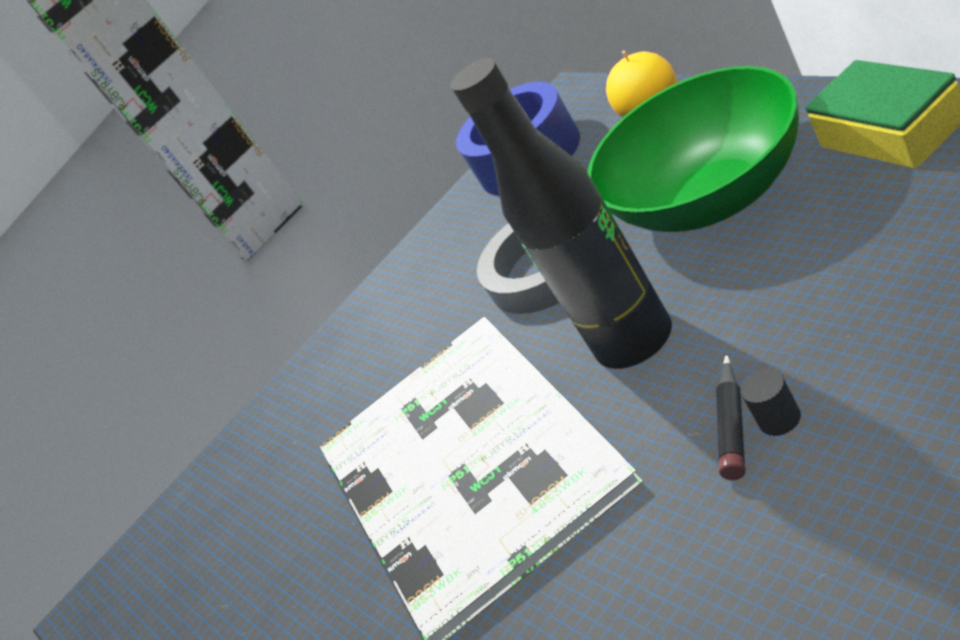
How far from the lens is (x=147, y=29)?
9.031ft

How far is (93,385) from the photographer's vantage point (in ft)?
9.749

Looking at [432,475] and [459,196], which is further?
[459,196]

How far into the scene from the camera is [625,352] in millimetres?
758

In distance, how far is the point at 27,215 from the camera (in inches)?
171.33

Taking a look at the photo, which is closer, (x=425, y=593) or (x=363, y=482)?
(x=425, y=593)

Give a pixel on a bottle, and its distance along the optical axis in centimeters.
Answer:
(565, 226), 69.5 centimeters

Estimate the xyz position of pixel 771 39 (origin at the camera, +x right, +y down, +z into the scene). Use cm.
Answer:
(64.7, -62.3, 248.1)

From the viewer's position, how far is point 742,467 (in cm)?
64.1

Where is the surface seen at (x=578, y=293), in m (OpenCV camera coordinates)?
(0.064, -0.017, 0.728)

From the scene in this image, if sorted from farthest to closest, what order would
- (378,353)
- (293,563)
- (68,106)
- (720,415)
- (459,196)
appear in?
1. (68,106)
2. (459,196)
3. (378,353)
4. (293,563)
5. (720,415)

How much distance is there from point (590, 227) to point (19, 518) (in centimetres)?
233.8

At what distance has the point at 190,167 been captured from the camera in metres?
2.885

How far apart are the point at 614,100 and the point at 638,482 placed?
15.84 inches

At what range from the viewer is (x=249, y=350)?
267.5 cm

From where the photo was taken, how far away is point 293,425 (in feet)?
3.041

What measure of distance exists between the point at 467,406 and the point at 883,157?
13.43 inches

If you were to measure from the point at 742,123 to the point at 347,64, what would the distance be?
9.906ft

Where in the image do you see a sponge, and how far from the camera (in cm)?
(887,112), 75.8 cm
